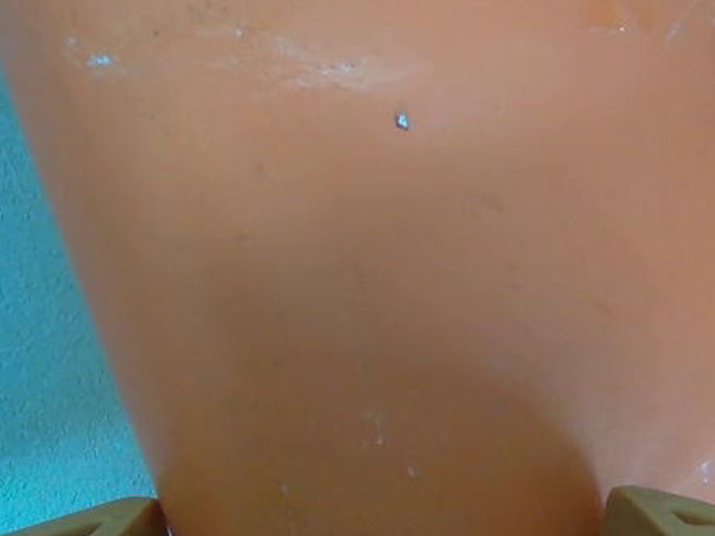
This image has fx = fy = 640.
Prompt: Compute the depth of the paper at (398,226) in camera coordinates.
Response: The camera is 8.7 centimeters from the paper at (398,226).

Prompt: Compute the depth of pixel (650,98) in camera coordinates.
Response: The camera is 9.7 centimeters from pixel (650,98).

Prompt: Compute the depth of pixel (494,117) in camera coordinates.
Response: The camera is 9.0 centimeters from pixel (494,117).

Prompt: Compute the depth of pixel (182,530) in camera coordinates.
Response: The camera is 9.1 centimeters from pixel (182,530).

